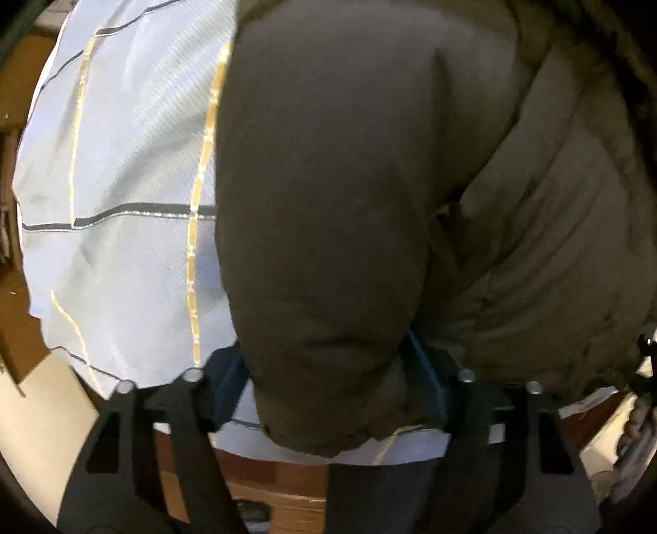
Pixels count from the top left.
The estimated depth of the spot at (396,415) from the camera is 4 inches.
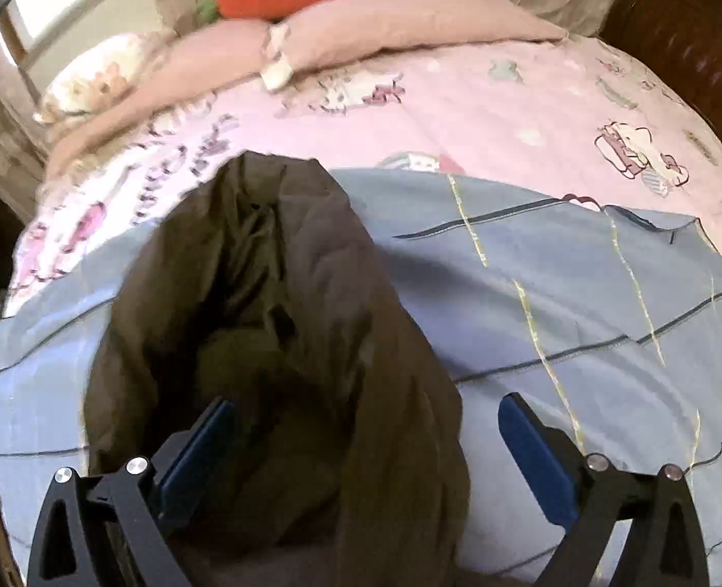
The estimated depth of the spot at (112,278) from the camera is 11 inches.
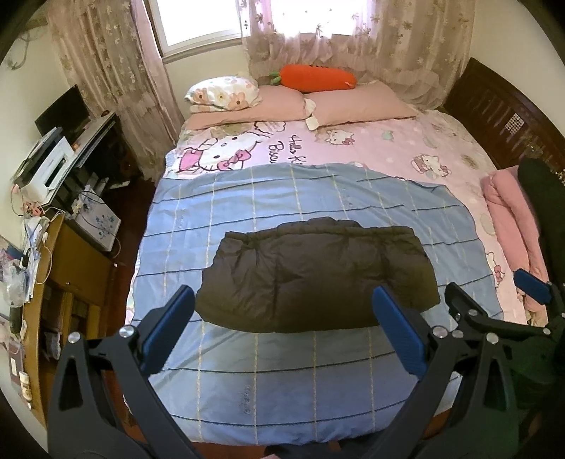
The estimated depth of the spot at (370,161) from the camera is 34 inches.
